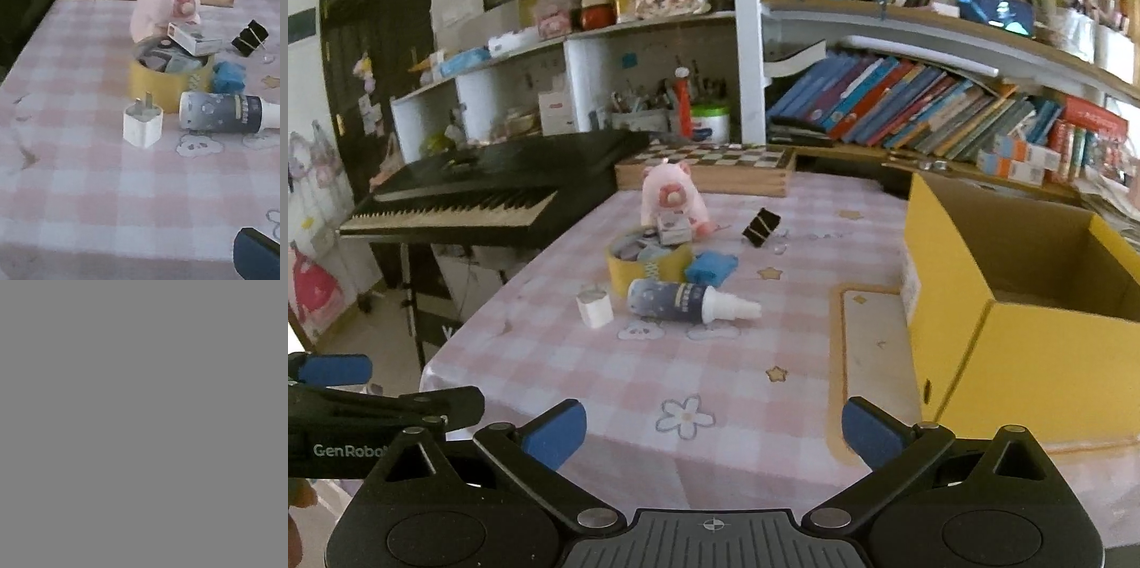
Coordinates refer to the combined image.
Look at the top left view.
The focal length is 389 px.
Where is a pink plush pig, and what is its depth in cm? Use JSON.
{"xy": [166, 2], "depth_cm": 37.5}
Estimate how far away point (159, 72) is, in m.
0.361
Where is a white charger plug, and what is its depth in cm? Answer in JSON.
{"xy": [143, 123], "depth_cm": 31.1}
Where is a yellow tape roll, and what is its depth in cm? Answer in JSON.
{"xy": [169, 80], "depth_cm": 34.1}
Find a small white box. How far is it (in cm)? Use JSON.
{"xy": [192, 39], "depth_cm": 35.3}
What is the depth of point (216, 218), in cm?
26.8
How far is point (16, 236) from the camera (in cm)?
25.9
